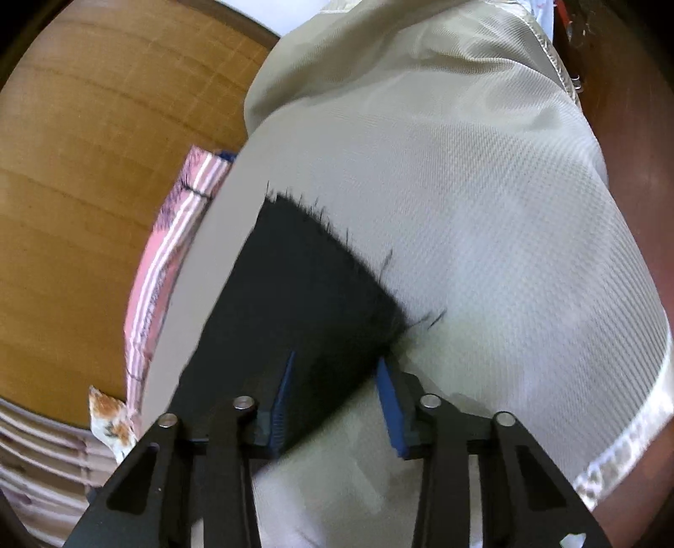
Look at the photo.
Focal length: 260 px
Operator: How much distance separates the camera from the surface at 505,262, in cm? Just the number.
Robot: 8.9
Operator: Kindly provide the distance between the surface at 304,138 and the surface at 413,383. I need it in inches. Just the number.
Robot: 10.6
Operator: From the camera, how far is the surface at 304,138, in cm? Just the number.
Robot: 25.6
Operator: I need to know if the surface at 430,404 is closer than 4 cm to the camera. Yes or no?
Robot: No
